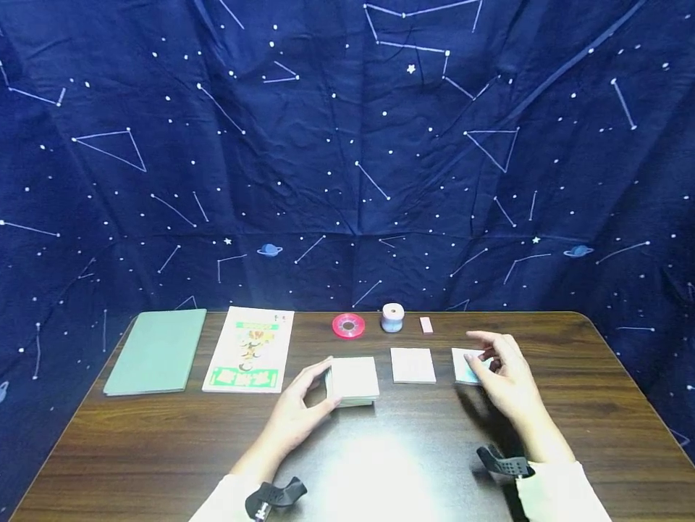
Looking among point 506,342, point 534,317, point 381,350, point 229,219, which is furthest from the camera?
point 534,317

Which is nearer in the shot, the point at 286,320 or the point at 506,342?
the point at 506,342

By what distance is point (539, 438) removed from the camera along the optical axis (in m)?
0.494

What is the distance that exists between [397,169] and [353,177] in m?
0.077

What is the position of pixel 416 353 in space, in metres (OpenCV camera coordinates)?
(0.136, 0.204, 0.708)

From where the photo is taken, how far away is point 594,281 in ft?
2.550

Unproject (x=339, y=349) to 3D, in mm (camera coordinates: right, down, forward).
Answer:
(-17, 202, 726)

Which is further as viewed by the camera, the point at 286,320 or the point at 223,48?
the point at 286,320

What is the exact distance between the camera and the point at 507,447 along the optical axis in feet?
1.952

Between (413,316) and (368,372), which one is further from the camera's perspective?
(413,316)

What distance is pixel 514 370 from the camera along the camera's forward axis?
1.776ft

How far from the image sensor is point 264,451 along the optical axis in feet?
1.639

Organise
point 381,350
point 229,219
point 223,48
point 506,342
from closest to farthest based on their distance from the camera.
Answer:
point 223,48 < point 506,342 < point 229,219 < point 381,350

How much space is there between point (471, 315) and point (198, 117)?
68.4cm

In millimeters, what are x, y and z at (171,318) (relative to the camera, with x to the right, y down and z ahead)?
(-382, 139, 746)

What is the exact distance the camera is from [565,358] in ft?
2.369

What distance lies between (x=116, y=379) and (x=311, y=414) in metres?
0.387

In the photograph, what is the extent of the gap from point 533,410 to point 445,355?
20.9 cm

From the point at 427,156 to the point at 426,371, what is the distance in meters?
0.433

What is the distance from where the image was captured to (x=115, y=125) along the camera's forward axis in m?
0.526

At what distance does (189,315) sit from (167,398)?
19.6 cm

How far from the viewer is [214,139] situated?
562 millimetres

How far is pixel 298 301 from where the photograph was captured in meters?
0.796
